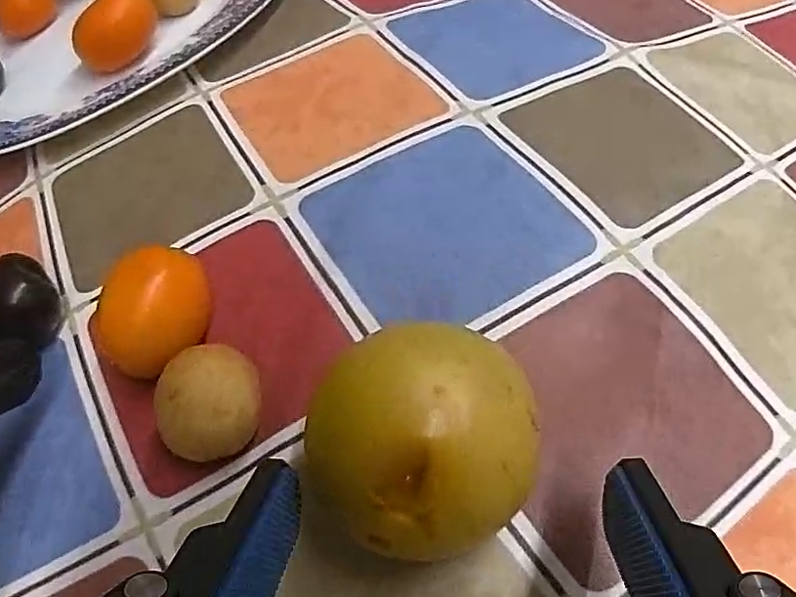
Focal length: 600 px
A person stands opposite the camera, facing it. Is 'reach left from the small brown fruit at (206, 404)' the right advice for getting the dark plum? no
After a vertical flip of this frame, where would the dark plum appear: left or right? left
